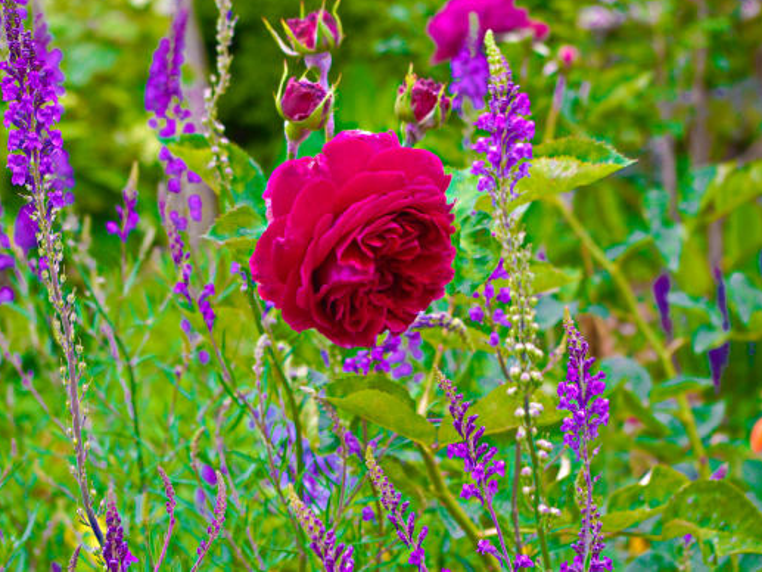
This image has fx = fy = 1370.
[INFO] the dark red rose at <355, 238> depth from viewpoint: 60.0 centimetres.
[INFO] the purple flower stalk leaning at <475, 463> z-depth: 58.9 centimetres.
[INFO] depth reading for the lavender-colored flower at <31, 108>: 60.1 centimetres.
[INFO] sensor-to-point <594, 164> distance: 67.2 centimetres.
